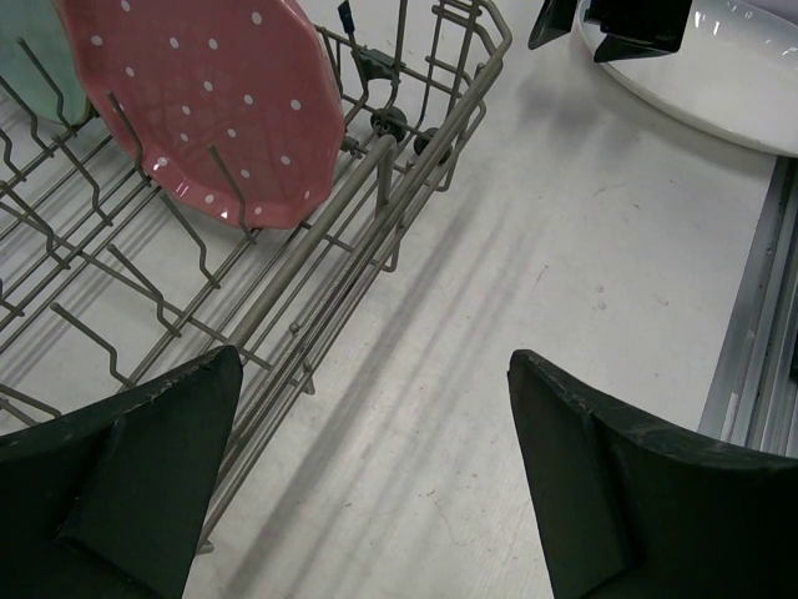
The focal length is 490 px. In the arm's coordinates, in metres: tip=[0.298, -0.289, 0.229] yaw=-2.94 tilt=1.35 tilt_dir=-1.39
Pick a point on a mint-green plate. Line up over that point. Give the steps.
Mint-green plate: pixel (29, 19)
Where the gripper would land: (363, 466)
Offset right in the picture ≈ -0.230 m
Offset up in the picture ≈ 0.261 m
Picture right, in the arm's axes = (cos(yaw), sin(yaw)) = (cos(-2.94), sin(-2.94)) = (-0.980, -0.200)
Picture up, in the arm's axes = (-sin(yaw), cos(yaw)) = (0.200, -0.980)
Move = offset right * picture right + offset up * picture up = -0.230 * (-0.980, -0.200) + 0.261 * (0.200, -0.980) = (0.278, -0.210) m
Target = tip + move = (0.298, -0.289) + (0.278, -0.210) = (0.576, -0.499) m
Distance to move = sqrt(0.278^2 + (-0.210)^2) = 0.348 m
Already lined up (within 0.02 m)? 0.348 >= 0.02, so no
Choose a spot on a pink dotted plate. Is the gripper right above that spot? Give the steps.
Pink dotted plate: pixel (231, 75)
Where the gripper would land: (363, 466)
Offset right in the picture ≈ -0.088 m
Offset up in the picture ≈ 0.207 m
Picture right, in the arm's axes = (cos(yaw), sin(yaw)) = (cos(-2.94), sin(-2.94)) = (-0.980, -0.200)
Picture up, in the arm's axes = (-sin(yaw), cos(yaw)) = (0.200, -0.980)
Move = offset right * picture right + offset up * picture up = -0.088 * (-0.980, -0.200) + 0.207 * (0.200, -0.980) = (0.128, -0.185) m
Target = tip + move = (0.298, -0.289) + (0.128, -0.185) = (0.426, -0.474) m
Distance to move = sqrt(0.128^2 + (-0.185)^2) = 0.225 m
Lined up (within 0.02 m)? 0.225 >= 0.02, so no
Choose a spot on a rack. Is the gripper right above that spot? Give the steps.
Rack: pixel (122, 283)
Where the gripper would land: (363, 466)
Offset right in the picture ≈ -0.195 m
Offset up in the picture ≈ 0.135 m
Picture right, in the arm's axes = (cos(yaw), sin(yaw)) = (cos(-2.94), sin(-2.94)) = (-0.980, -0.200)
Picture up, in the arm's axes = (-sin(yaw), cos(yaw)) = (0.200, -0.980)
Move = offset right * picture right + offset up * picture up = -0.195 * (-0.980, -0.200) + 0.135 * (0.200, -0.980) = (0.218, -0.093) m
Target = tip + move = (0.298, -0.289) + (0.218, -0.093) = (0.516, -0.382) m
Distance to move = sqrt(0.218^2 + (-0.093)^2) = 0.237 m
Lined up (within 0.02 m)? 0.237 >= 0.02, so no
